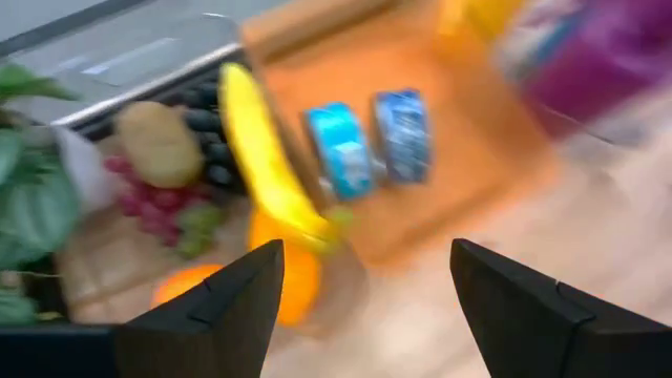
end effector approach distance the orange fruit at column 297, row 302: 4.4 inches
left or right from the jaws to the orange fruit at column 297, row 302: left
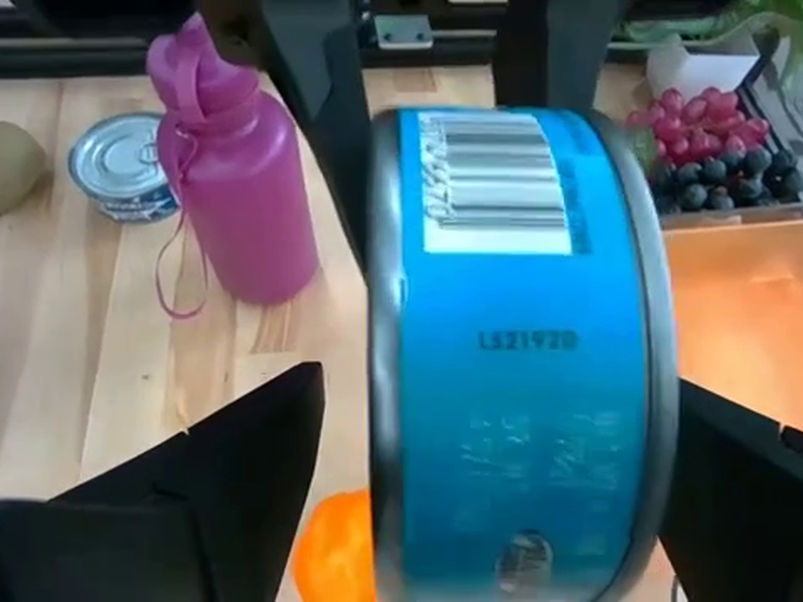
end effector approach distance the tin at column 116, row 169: 11.9 inches
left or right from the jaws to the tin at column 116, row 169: left
